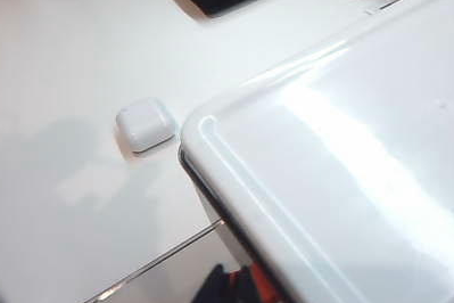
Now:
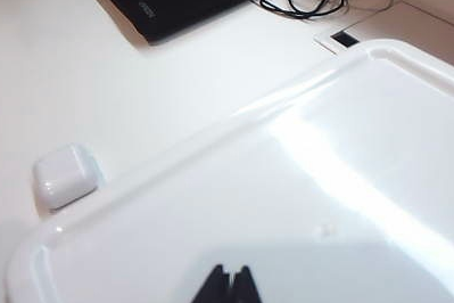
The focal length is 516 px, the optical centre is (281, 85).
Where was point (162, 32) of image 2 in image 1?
[218, 5]
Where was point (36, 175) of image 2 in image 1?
[121, 123]
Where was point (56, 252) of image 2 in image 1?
[218, 124]
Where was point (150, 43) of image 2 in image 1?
[209, 16]
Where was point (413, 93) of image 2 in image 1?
out of view
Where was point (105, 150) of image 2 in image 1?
[177, 105]
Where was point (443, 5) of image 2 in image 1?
out of view
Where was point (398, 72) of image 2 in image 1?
out of view
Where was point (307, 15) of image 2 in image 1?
out of view
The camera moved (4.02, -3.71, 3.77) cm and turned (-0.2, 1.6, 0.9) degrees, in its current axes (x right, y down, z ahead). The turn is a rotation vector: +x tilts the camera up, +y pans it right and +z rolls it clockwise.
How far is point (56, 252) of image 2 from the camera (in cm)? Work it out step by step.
Match in image 1: (218, 124)
Lens distortion: small
With the camera's turn undone = (218, 124) rotated by (0.2, -1.6, -0.9) degrees = (204, 123)
Disparity in x = 204 - 56 = 148 px
Pixels from centre = 204 - 281 = -77 px
Depth = (focal length * move right - pixels from centre * move ahead) / disparity = (516 * 4.02 - (-77) * 3.77) / 148 = (2074.32 - (-290.29)) / 148 = 2364.61 / 148 = 16.0 cm
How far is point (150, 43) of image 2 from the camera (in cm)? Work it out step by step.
Match in image 1: (209, 16)
Lens distortion: small
With the camera's turn undone = (209, 16) rotated by (0.2, -1.6, -0.9) degrees = (193, 15)
Disparity in x = 193 - 150 = 43 px
Pixels from centre = 193 - 281 = -88 px
Depth = (focal length * move right - pixels from centre * move ahead) / disparity = (516 * 4.02 - (-88) * 3.77) / 43 = (2074.32 - (-331.76)) / 43 = 2406.08 / 43 = 56.0 cm
